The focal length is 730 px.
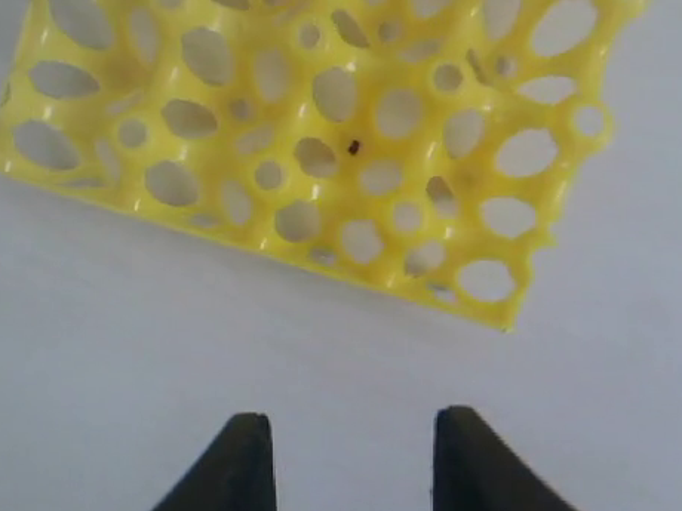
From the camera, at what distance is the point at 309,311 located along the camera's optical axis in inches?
11.59

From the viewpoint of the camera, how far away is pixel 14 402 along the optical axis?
11.58 inches

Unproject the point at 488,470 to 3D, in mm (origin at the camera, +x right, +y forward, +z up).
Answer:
(19, 94, -28)

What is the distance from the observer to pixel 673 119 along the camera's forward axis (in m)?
0.297

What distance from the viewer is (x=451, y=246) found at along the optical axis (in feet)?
0.883

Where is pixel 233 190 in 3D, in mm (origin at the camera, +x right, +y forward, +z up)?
(-40, 275, 25)

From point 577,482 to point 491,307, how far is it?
85 millimetres

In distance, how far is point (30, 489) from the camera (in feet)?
0.964

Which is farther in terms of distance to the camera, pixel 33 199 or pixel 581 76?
pixel 33 199

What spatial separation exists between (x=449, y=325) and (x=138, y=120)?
0.142m

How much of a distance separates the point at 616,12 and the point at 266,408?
0.647 ft

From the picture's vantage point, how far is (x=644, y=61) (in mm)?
298

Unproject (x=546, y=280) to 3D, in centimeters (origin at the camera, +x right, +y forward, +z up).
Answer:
(8.3, 29.5, -1.0)

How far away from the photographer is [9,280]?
0.295 m

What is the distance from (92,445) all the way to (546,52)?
24.0cm

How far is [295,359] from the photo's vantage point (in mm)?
294

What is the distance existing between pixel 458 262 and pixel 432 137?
4.8 centimetres

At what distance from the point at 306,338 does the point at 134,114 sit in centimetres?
10.8

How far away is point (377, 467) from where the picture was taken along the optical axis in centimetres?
29.3
